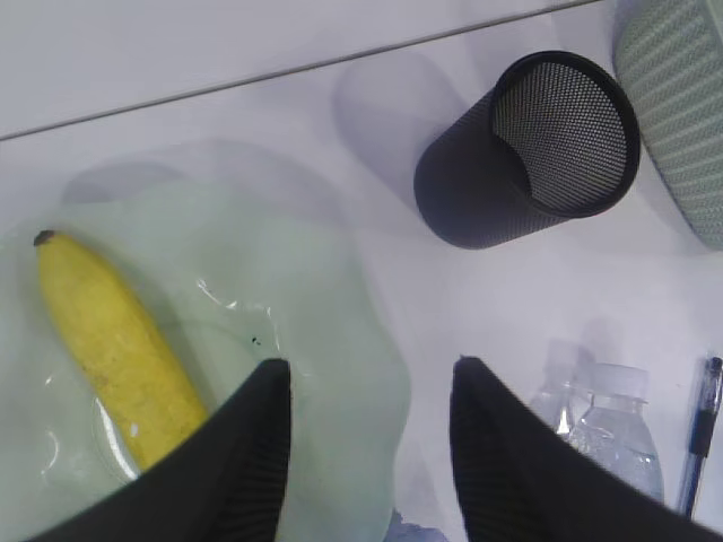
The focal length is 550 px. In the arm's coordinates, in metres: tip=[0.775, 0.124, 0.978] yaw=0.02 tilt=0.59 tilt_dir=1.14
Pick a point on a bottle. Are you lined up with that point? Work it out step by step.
Bottle: at (611, 434)
Going straight down, the gripper lands at: (268, 361)
Error right in the picture ≈ 0.224 m
Error up in the picture ≈ -0.047 m
Picture right, in the arm's axes = (cos(yaw), sin(yaw)) = (cos(0.02), sin(0.02)) = (1.000, 0.020)
Picture up, in the arm's axes = (-sin(yaw), cos(yaw)) = (-0.020, 1.000)
Move = error right × picture right + error up × picture up = 0.224 × (1.000, 0.020) + (-0.047) × (-0.020, 1.000) = (0.225, -0.043) m
New position = tip + move = (0.775, 0.124) + (0.225, -0.043) = (1.000, 0.081) m
Length of the move = √(0.225² + (-0.043)²) = 0.229 m
Lined up (within 0.02 m)? 0.229 ≥ 0.02, so no
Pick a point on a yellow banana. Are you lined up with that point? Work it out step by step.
Yellow banana: at (141, 384)
Going straight down, the gripper lands at: (268, 361)
Error right in the picture ≈ -0.061 m
Error up in the picture ≈ -0.009 m
Picture right, in the arm's axes = (cos(yaw), sin(yaw)) = (cos(0.02), sin(0.02)) = (1.000, 0.020)
Picture up, in the arm's axes = (-sin(yaw), cos(yaw)) = (-0.020, 1.000)
Move = error right × picture right + error up × picture up = -0.061 × (1.000, 0.020) + (-0.009) × (-0.020, 1.000) = (-0.061, -0.010) m
New position = tip + move = (0.775, 0.124) + (-0.061, -0.010) = (0.714, 0.114) m
Length of the move = √((-0.061)² + (-0.010)²) = 0.062 m
Lined up (within 0.02 m)? 0.062 ≥ 0.02, so no
